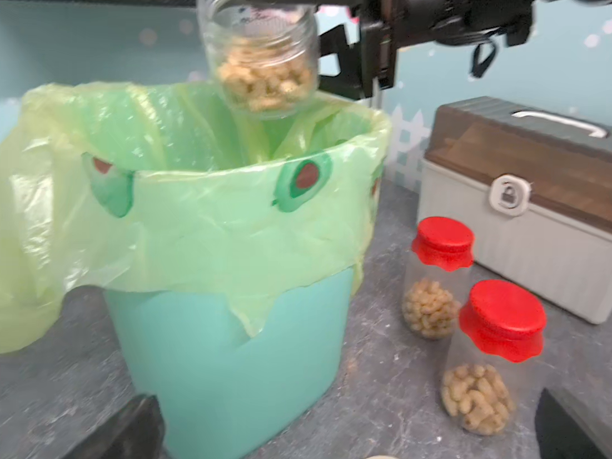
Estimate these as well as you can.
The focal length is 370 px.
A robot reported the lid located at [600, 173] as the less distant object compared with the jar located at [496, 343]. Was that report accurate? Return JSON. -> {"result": "no"}
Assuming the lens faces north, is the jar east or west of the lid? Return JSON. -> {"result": "west"}
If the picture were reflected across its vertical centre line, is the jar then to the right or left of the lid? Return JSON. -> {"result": "right"}
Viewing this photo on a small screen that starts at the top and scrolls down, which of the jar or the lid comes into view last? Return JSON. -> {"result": "the jar"}
